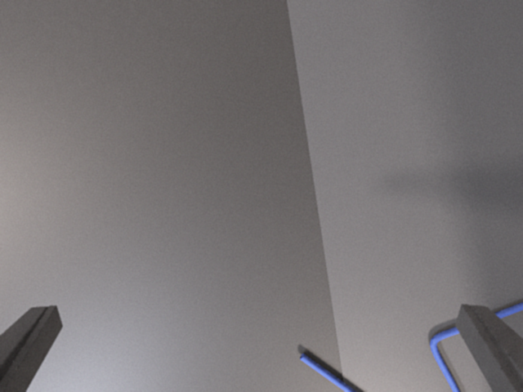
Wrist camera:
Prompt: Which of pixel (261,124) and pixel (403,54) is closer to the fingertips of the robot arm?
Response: pixel (261,124)

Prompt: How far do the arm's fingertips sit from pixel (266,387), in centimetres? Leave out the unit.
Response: 11.9

